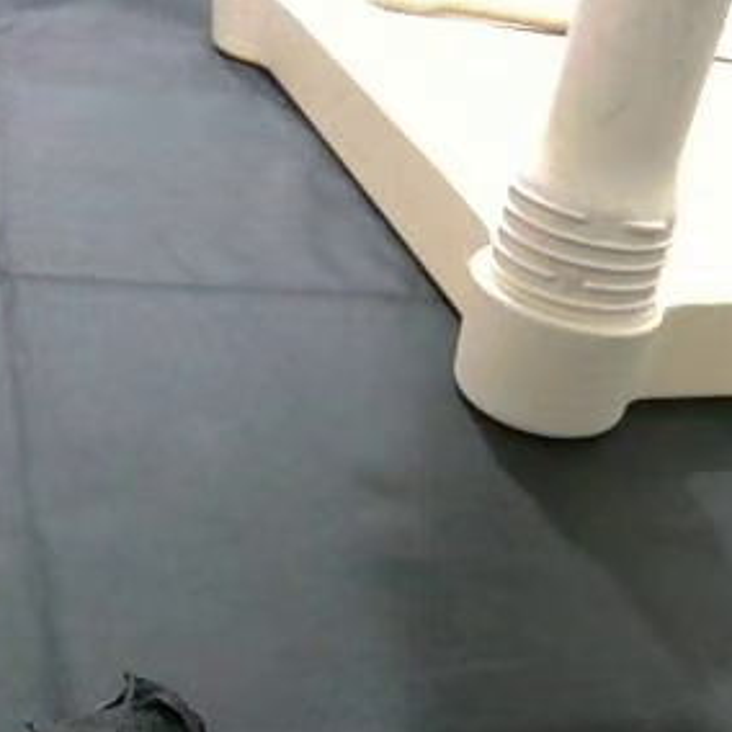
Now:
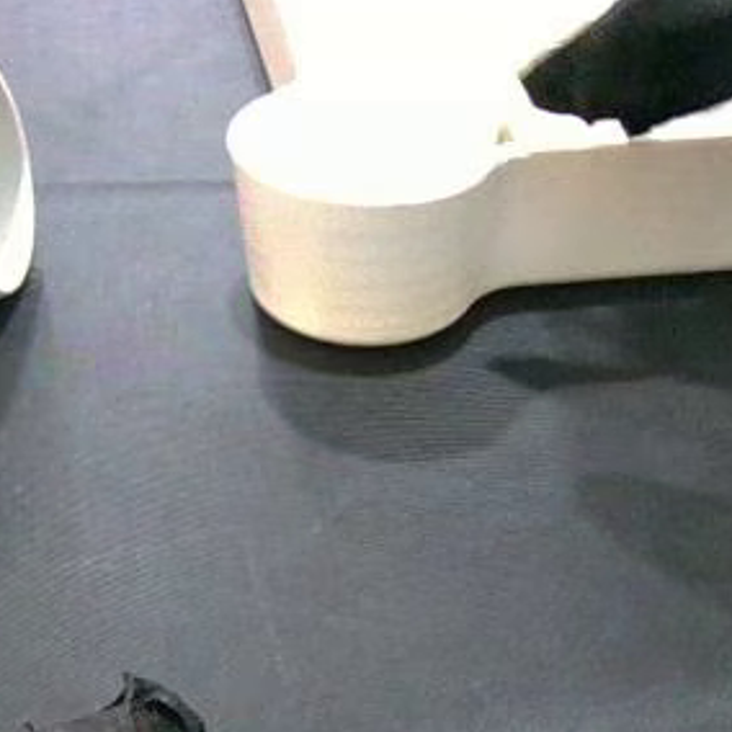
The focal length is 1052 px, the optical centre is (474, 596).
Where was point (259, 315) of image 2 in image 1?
[466, 408]
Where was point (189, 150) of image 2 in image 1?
[347, 277]
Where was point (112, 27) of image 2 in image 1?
[239, 170]
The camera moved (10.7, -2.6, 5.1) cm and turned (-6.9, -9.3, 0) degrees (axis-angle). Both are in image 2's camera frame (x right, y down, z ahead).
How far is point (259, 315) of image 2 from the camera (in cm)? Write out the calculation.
Match in image 1: (466, 408)
Lens distortion: small
Without the rotation = (466, 408) rotated by (6.9, 9.3, 0) degrees = (641, 270)
Shift in x = 641 − 259 = 382 px
Pixels from centre = 641 − 474 = 167 px
Depth = (focal length × move right − pixels from centre × move ahead) ÷ shift = (1052 × 10.7 − 167 × 5.1) ÷ 382 = (11256.4 − 851.7) ÷ 382 = 10404.7 ÷ 382 = 27.2 cm
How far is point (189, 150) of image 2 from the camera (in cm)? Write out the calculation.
Match in image 1: (347, 277)
Lens distortion: small
Without the rotation = (347, 277) rotated by (6.9, 9.3, 0) degrees = (517, 135)
Shift in x = 517 − 189 = 328 px
Pixels from centre = 517 − 474 = 43 px
Depth = (focal length × move right − pixels from centre × move ahead) ÷ shift = (1052 × 10.7 − 43 × 5.1) ÷ 328 = (11256.4 − 219.3) ÷ 328 = 11037.1 ÷ 328 = 33.6 cm
